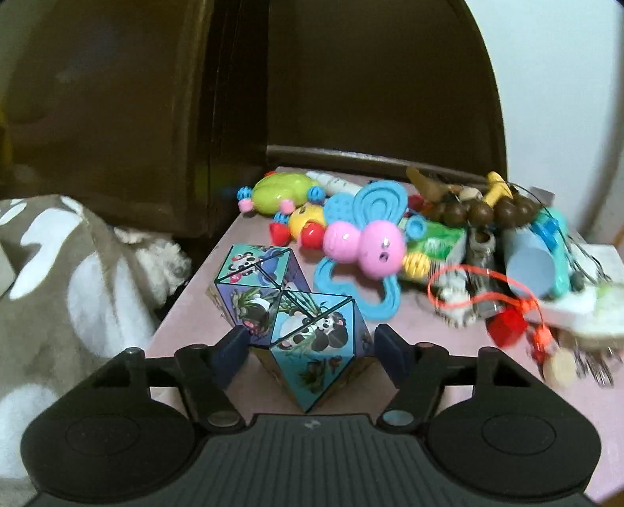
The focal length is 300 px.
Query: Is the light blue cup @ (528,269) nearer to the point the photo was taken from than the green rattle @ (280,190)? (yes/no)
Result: yes
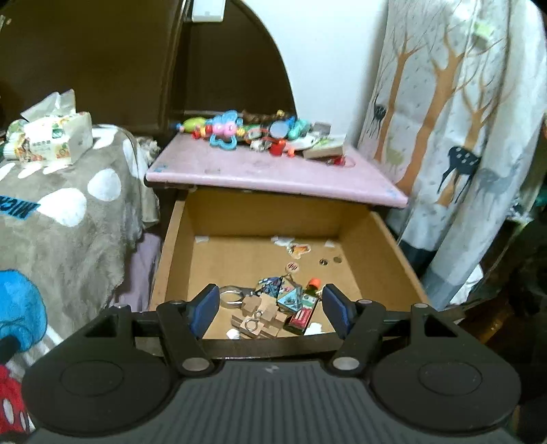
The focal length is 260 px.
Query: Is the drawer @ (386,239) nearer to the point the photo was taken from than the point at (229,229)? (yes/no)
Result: yes
